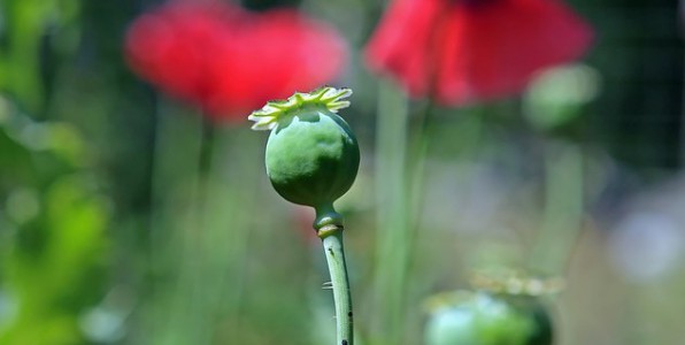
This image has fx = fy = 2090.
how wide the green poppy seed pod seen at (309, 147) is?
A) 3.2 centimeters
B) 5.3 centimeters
A) 3.2 centimeters
